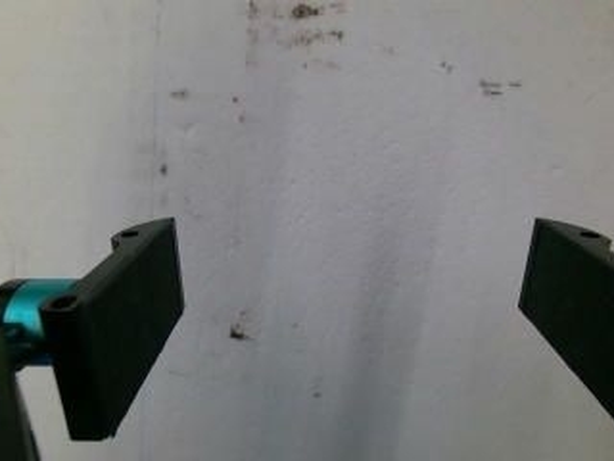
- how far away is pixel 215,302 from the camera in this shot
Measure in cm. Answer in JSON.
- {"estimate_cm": 17.9}
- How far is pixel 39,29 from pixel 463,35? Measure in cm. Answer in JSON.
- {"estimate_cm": 17.6}
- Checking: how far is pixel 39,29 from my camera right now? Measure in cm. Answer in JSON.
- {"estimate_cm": 17.6}
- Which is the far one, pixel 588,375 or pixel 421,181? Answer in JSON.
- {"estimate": "pixel 421,181"}
